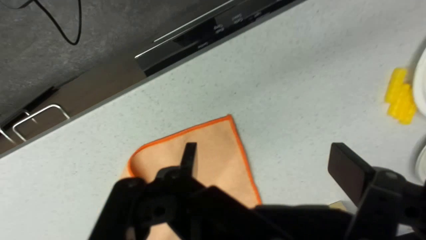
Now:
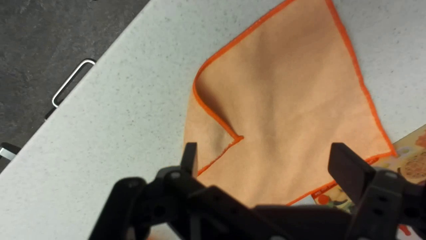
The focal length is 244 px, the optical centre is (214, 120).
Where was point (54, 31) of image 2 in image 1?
[36, 32]
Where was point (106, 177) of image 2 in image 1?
[41, 207]
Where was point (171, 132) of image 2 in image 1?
[105, 185]
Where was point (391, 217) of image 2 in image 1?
on the gripper
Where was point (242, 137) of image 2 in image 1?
hidden
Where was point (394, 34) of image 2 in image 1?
[277, 157]
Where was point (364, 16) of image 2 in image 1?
[257, 143]
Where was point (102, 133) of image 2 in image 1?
[48, 175]
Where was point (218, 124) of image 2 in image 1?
hidden
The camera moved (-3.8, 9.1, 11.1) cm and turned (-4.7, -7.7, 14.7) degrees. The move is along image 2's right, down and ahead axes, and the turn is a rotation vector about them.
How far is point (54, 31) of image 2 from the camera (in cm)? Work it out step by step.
Same point in image 1: (36, 32)
Lens distortion: small
Without the rotation = (36, 32) rotated by (4.7, 7.7, -14.7) degrees = (61, 59)
Shift in y = 59 - 31 = 28 px
Pixels from centre = 59 - 120 = -61 px
Depth = (focal length * move down - pixels from centre * move ahead) / shift = (244 * 9.1 - (-61) * 11.1) / 28 = (2220.4 - (-677.1)) / 28 = 2897.5 / 28 = 103.5 cm
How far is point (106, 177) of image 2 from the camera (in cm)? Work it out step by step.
Same point in image 1: (41, 207)
Lens distortion: small
Without the rotation = (41, 207) rotated by (4.7, 7.7, -14.7) degrees = (112, 212)
Shift in y = 212 - 177 = 35 px
Pixels from centre = 212 - 120 = 92 px
Depth = (focal length * move down - pixels from centre * move ahead) / shift = (244 * 9.1 - 92 * 11.1) / 35 = (2220.4 - 1021.2) / 35 = 1199.2 / 35 = 34.3 cm
